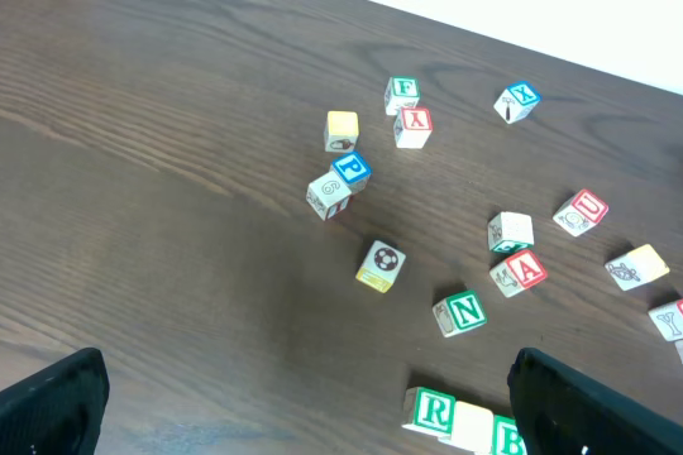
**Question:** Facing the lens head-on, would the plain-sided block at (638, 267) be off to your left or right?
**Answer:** left

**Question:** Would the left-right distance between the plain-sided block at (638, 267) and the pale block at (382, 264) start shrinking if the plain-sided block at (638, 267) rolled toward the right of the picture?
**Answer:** no

